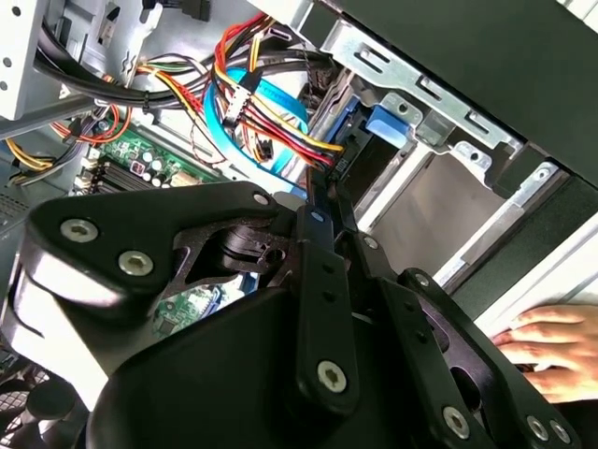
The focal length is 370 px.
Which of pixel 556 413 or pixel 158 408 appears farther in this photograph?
pixel 556 413

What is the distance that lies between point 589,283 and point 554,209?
0.967ft

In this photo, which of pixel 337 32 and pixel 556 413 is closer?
pixel 556 413

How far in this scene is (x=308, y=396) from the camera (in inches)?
2.38

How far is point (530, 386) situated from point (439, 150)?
96 millimetres

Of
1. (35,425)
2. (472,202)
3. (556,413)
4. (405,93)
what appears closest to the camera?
(556,413)

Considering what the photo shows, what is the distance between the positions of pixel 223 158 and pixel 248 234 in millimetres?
217

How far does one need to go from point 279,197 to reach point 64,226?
6.9cm

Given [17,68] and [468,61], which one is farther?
[17,68]

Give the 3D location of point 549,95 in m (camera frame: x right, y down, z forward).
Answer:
(0.087, -0.044, 0.127)

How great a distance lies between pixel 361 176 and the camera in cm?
16.6

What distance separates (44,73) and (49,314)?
0.615 ft

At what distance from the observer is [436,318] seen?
11.0 cm

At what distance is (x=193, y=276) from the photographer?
0.11 metres

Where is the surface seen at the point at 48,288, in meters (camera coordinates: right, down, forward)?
(-0.046, 0.012, 0.067)

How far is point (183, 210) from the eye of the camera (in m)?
0.09

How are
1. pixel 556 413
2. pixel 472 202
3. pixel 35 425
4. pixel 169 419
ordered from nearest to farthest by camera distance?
pixel 169 419 → pixel 556 413 → pixel 472 202 → pixel 35 425

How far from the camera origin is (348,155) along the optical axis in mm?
154

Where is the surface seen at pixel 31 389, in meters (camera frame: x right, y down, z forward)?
(-0.242, 0.152, 0.333)

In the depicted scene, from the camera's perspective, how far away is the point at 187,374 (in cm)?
6.2

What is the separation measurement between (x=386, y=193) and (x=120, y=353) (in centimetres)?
13.0

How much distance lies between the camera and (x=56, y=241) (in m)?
0.07

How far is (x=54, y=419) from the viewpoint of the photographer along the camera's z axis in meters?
0.32
